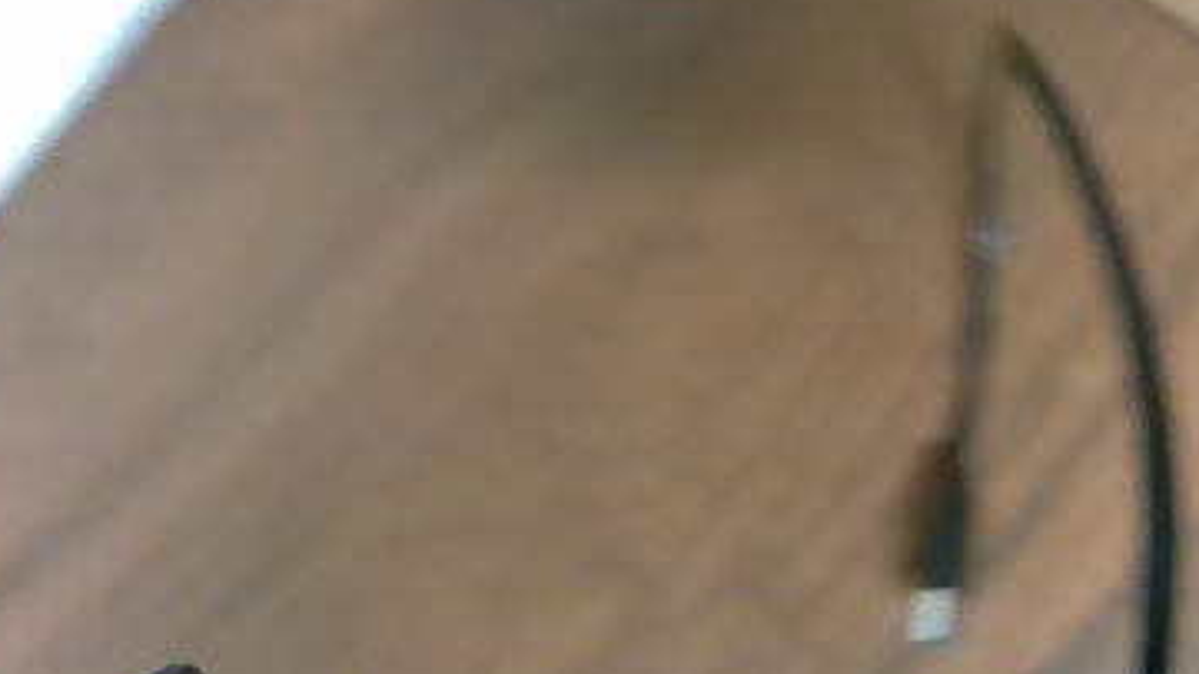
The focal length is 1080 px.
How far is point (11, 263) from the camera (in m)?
0.330
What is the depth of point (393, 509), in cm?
30.0
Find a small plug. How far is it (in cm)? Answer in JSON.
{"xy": [944, 489], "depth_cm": 27.8}
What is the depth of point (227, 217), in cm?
32.1
